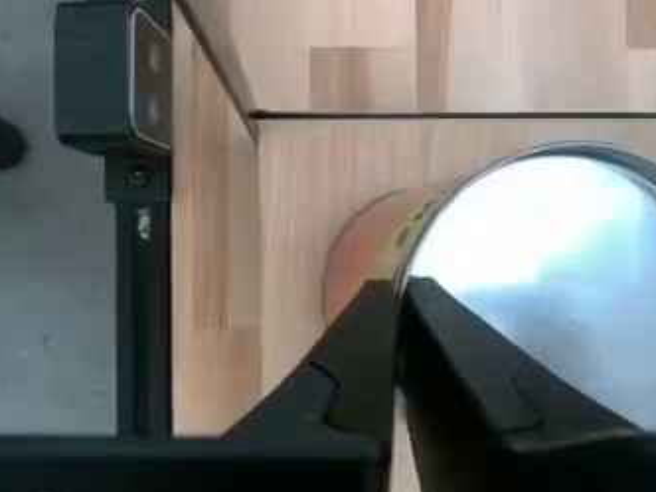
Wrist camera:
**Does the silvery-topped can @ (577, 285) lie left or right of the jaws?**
Right.

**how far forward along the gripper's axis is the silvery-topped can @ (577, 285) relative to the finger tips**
1.3cm.

